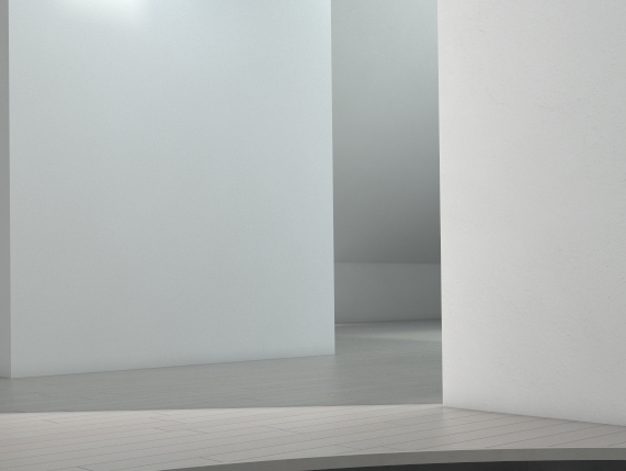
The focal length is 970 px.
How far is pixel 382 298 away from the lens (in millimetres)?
15273

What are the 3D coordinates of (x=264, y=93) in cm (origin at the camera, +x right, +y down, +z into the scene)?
(-36, -104, 724)

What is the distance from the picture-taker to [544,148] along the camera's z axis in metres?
3.82

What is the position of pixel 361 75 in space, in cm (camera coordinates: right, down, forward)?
(55, -183, 1124)

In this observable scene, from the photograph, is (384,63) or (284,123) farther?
(384,63)

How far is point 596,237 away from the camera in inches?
143

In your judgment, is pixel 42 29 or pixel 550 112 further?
pixel 42 29

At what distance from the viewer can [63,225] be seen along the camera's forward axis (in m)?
6.09

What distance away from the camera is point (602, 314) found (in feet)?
11.8

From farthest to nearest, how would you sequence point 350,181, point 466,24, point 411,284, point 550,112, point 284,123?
point 411,284 → point 350,181 → point 284,123 → point 466,24 → point 550,112

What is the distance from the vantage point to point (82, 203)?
6.19 metres

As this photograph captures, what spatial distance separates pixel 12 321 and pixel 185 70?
2.11m

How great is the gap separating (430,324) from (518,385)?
31.9 ft

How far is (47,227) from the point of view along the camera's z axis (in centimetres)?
602

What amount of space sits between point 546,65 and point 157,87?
3423 millimetres

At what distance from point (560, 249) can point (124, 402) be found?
210 centimetres

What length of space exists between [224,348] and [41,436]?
345 cm

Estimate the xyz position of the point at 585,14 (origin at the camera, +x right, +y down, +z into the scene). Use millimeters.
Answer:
(1034, -834, 3705)

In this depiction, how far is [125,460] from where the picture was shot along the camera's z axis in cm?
293

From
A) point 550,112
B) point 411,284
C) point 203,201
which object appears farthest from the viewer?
point 411,284

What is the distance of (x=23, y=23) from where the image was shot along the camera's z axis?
5.99 m

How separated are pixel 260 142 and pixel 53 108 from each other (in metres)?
1.65

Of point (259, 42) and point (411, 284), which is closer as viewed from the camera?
point (259, 42)
